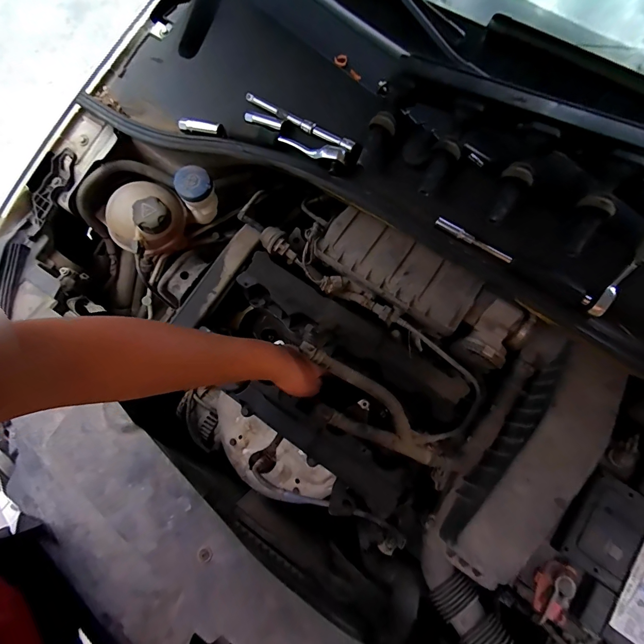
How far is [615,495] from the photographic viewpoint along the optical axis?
0.454 meters

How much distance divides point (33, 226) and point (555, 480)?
85.1 cm

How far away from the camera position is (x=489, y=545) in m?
0.419

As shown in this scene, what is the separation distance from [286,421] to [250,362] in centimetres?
14.3

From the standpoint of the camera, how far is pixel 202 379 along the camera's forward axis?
0.397 meters

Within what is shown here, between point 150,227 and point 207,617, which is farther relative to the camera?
point 150,227

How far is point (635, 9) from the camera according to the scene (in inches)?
53.83

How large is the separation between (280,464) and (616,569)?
0.481 metres

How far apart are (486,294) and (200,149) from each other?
1.510 ft

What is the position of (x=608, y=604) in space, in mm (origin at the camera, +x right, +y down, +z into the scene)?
(351, 345, 429)

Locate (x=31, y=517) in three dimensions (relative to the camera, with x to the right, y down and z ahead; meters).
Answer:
(-0.438, 0.294, 0.529)

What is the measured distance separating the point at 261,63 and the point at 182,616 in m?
0.771

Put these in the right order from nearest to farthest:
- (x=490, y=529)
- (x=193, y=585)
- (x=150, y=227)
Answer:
(x=490, y=529) → (x=193, y=585) → (x=150, y=227)

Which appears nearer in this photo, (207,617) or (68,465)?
(207,617)

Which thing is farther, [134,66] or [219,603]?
[134,66]

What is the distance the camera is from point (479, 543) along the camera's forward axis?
42.2cm

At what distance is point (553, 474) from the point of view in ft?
1.339

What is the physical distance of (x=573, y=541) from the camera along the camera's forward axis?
17.64 inches

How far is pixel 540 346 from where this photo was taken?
1.581 feet

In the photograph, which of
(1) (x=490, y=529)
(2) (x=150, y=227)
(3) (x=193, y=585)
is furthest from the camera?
(2) (x=150, y=227)

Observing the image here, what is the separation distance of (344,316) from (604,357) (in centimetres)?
33.3

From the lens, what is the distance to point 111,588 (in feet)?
1.601

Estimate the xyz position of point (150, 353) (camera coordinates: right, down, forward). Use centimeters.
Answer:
(-17.1, 3.2, 35.0)
